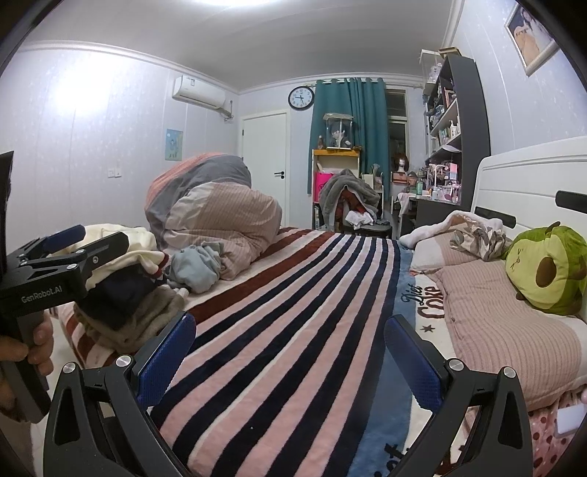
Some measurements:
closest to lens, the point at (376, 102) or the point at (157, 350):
point at (157, 350)
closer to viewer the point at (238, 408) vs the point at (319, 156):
point at (238, 408)
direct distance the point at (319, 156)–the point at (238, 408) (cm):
305.2
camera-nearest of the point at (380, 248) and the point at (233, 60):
point at (380, 248)
